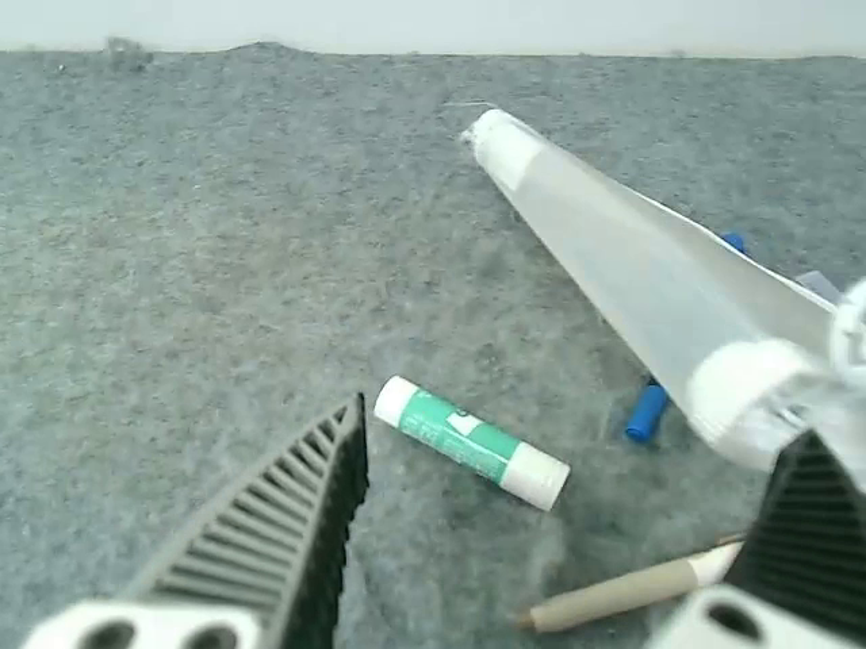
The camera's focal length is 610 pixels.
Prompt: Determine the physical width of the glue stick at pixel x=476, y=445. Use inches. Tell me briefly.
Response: Maybe 0.7 inches.

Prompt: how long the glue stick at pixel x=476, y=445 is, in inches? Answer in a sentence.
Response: I make the glue stick at pixel x=476, y=445 about 3.0 inches.

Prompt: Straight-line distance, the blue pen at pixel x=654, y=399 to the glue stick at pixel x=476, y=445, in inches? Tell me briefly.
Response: 3.1 inches or so.

